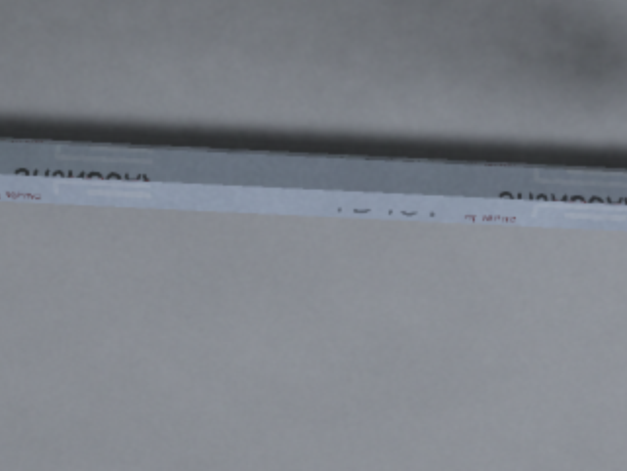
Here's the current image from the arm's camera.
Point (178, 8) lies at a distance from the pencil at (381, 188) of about 0.035 m.
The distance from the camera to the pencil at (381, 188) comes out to 0.113 m.
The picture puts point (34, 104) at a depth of 0.115 m.
